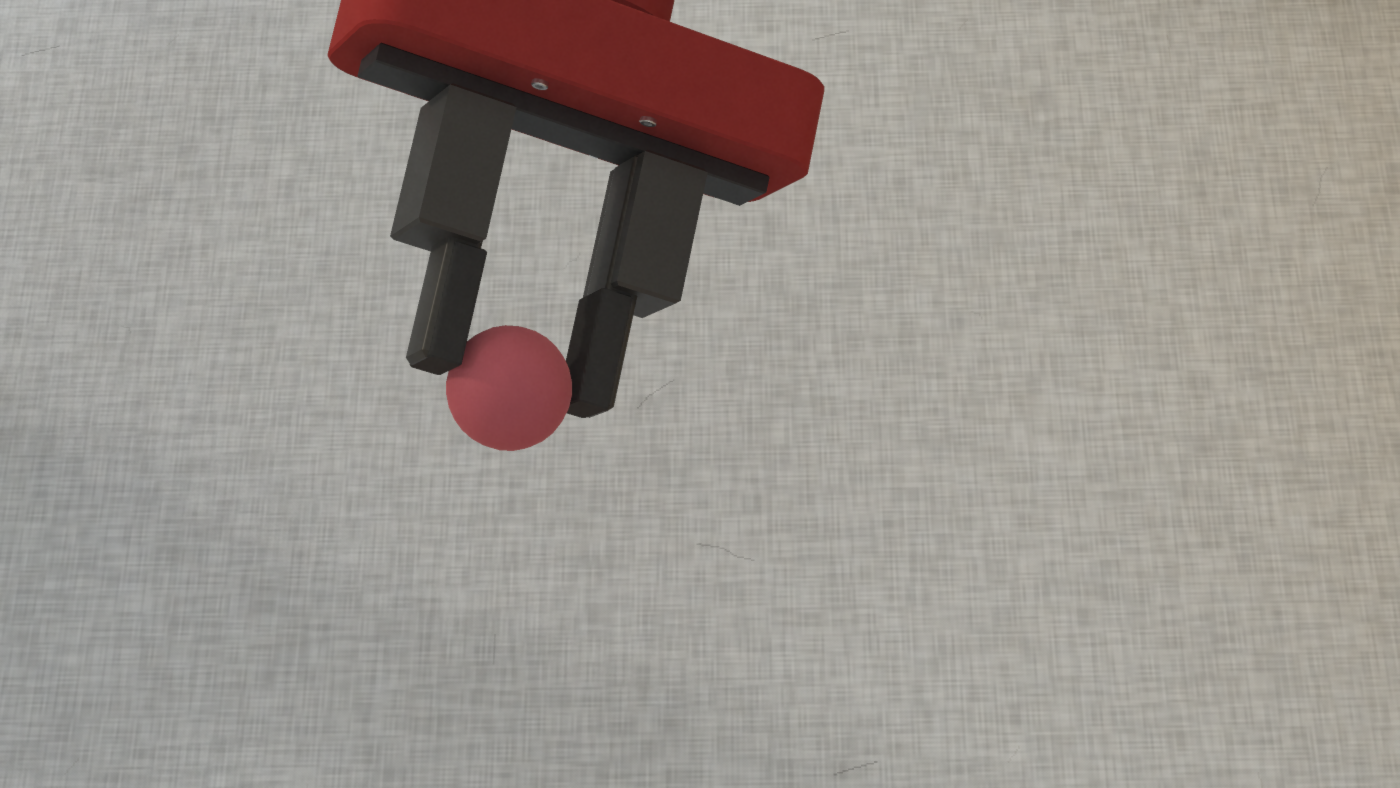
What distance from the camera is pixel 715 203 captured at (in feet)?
3.303

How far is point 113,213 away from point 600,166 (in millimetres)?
189

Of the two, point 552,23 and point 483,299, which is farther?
point 483,299

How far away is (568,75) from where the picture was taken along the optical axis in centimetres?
73.7

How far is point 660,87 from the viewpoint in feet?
2.456

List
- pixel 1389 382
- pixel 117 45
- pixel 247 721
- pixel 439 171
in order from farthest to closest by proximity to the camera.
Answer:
1. pixel 117 45
2. pixel 1389 382
3. pixel 247 721
4. pixel 439 171

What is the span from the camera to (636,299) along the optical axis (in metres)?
0.757

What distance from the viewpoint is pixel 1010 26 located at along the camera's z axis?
3.443ft

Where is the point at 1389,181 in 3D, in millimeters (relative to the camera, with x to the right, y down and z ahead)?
(264, -81, 1003)

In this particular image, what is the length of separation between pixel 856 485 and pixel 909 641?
0.212 feet

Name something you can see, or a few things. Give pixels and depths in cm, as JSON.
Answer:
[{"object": "ball", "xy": [509, 388], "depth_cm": 72.8}]

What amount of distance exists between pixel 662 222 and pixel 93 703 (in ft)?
0.950

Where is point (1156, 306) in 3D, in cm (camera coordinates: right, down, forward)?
(17.0, -3.3, 97.5)

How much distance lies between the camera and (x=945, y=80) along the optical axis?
103.6cm

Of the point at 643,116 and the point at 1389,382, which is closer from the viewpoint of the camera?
the point at 643,116

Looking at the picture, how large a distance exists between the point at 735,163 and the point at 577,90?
59 mm

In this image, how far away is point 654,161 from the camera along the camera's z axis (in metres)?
0.759

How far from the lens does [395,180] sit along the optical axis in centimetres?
101.7
